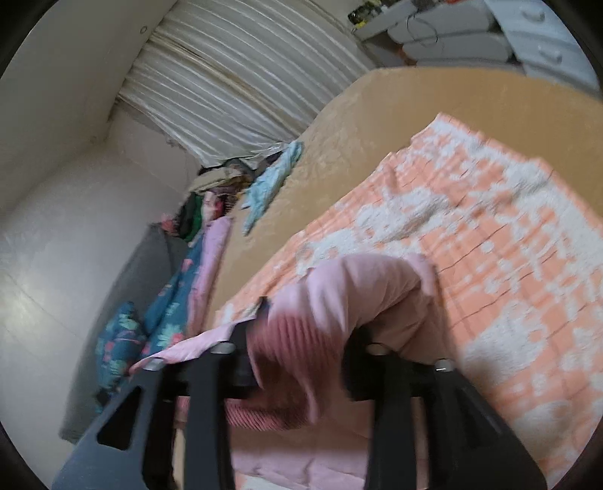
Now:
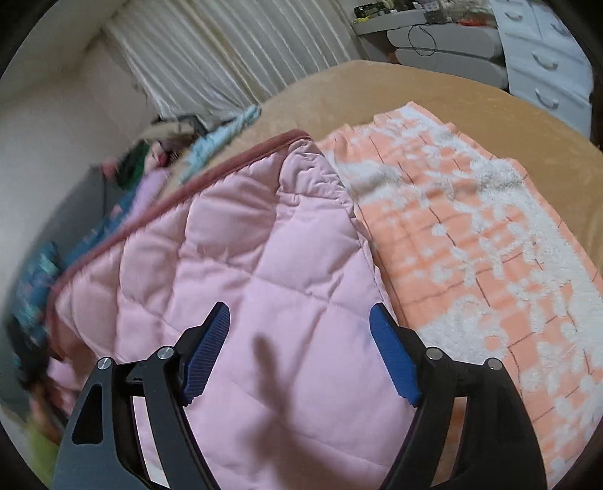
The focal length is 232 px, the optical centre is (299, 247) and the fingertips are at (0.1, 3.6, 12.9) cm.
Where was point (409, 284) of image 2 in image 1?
[469, 299]
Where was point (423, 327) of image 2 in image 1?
[482, 332]
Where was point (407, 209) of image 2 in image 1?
[458, 232]
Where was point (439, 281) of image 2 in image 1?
[492, 292]
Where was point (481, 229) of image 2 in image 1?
[521, 236]
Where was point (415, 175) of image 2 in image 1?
[460, 199]
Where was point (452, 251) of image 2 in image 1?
[499, 264]
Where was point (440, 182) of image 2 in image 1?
[481, 200]
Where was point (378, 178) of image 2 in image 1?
[430, 210]
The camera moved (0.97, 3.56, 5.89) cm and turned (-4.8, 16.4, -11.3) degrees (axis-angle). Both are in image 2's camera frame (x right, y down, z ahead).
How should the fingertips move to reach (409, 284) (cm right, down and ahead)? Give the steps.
Same point in image 1: (469, 299)
Lens distortion: too large to triangulate
Estimated depth ~ 20.0 cm
Right of the camera ~ 10.4 cm
Down from the camera ~ 3.6 cm
From the fingertips = (right, down, depth) - fingertips = (10.4, 3.6, 20.0) - (0.1, 3.6, 12.9) = (10.3, 0.0, 7.1) cm
Would closing now pinch that exact spot? no
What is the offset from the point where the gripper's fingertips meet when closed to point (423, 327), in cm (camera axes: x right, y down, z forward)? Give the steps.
Same point in image 1: (482, 332)
Lens distortion: too large to triangulate
Estimated depth ~ 16.8 cm
Right of the camera ~ 10.5 cm
Down from the camera ~ 6.8 cm
From the fingertips = (right, down, depth) - fingertips = (10.5, 6.8, 16.8) - (0.1, 3.6, 12.9) = (10.4, 3.2, 3.9) cm
Would closing now pinch that exact spot? no
